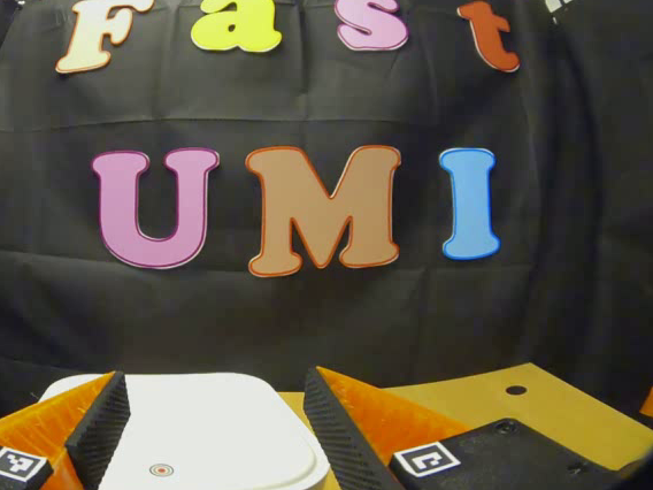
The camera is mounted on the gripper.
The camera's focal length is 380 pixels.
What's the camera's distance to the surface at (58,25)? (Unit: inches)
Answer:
About 24.6 in.
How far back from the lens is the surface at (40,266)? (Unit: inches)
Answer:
Approximately 26.1 in.
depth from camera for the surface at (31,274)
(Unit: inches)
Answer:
Roughly 25.9 in.
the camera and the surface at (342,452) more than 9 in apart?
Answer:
no
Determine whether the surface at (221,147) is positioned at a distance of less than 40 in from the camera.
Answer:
yes
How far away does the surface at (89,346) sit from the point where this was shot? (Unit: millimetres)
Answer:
Somewhere near 710 mm.
